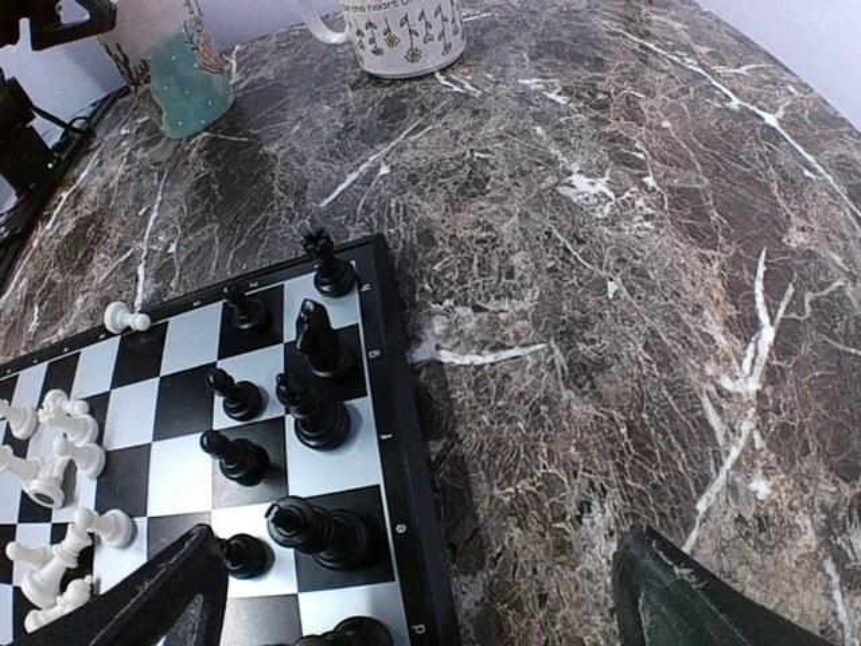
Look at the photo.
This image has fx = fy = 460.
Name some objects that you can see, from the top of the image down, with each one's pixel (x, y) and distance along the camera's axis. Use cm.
- white mug: [389, 38]; 27.9 cm
- black chess piece: [334, 276]; 18.0 cm
- black chess piece: [249, 314]; 18.0 cm
- white chess piece: [117, 318]; 19.4 cm
- black chess piece: [328, 357]; 15.7 cm
- chessboard: [211, 358]; 18.1 cm
- black chess piece: [244, 401]; 15.8 cm
- white chess piece: [74, 408]; 17.3 cm
- black chess piece: [320, 423]; 14.4 cm
- white chess piece: [82, 429]; 16.5 cm
- white chess piece: [89, 459]; 15.6 cm
- black chess piece: [246, 463]; 14.5 cm
- white chess piece: [115, 528]; 13.7 cm
- black chess piece: [338, 540]; 12.1 cm
- black chess piece: [246, 556]; 12.6 cm

